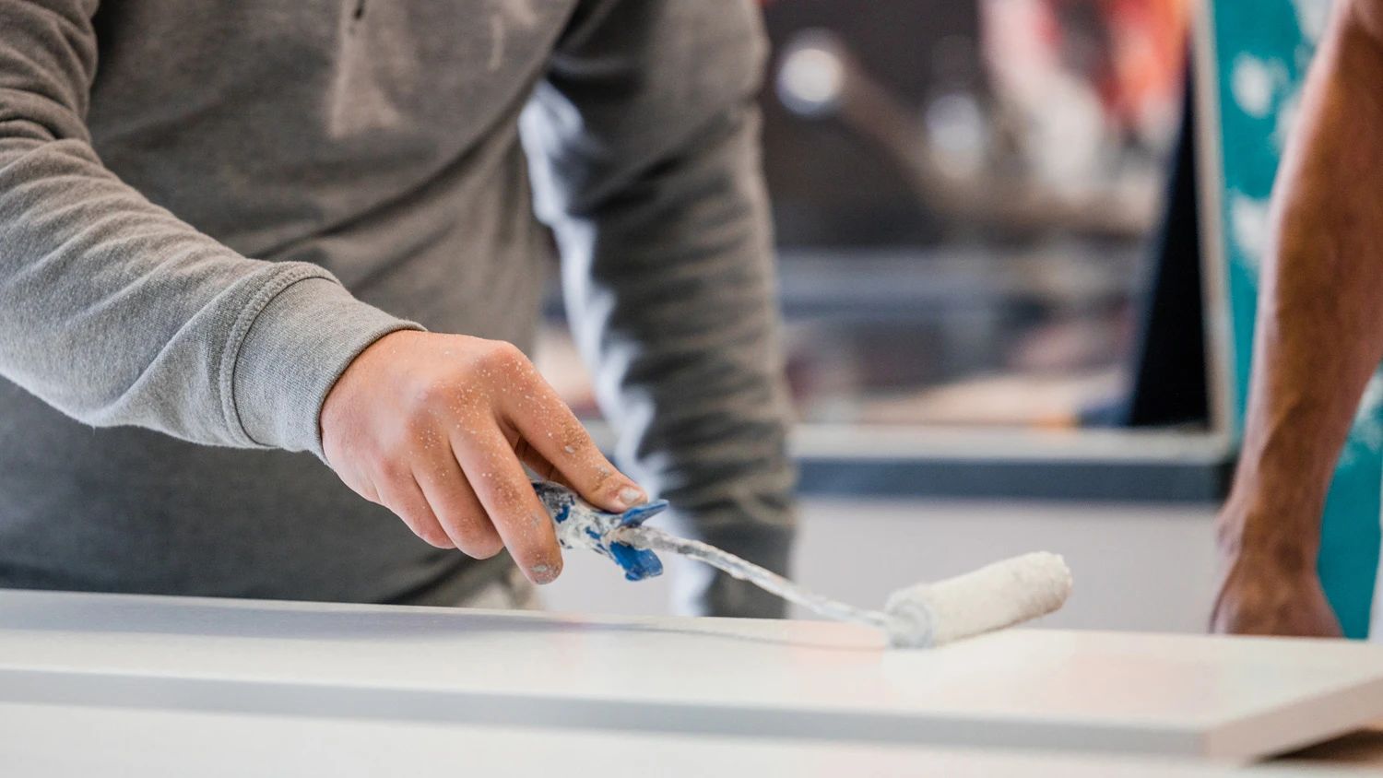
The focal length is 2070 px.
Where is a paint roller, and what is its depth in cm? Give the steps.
Pixel: (899, 614)
Edges: (555, 523), (1061, 606)
Size in the image = sqrt((1061 - 555)^2 + (606 - 523)^2) = 513 px
Physical size ≈ 26.2 cm
Distance from the camera = focal length * physical size / size in the image = 2070 * 26.2 / 513 = 105.7 cm
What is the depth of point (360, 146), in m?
1.37
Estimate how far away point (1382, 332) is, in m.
1.42
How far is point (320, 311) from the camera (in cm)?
107.8
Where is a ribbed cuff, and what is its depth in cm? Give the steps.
Pixel: (301, 359)
Edges: (249, 438), (346, 290)
Size in the image = sqrt((346 - 249)^2 + (438 - 290)^2) = 177 px
Physical size ≈ 9.1 cm
Distance from the camera = focal length * physical size / size in the image = 2070 * 9.1 / 177 = 106.4 cm
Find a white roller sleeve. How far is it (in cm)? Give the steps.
Pixel: (978, 600)
Edges: (888, 626), (1069, 575)
Size in the image = sqrt((1069 - 888)^2 + (626 - 575)^2) = 188 px
Physical size ≈ 9.4 cm
Distance from the camera = focal length * physical size / size in the image = 2070 * 9.4 / 188 = 103.5 cm
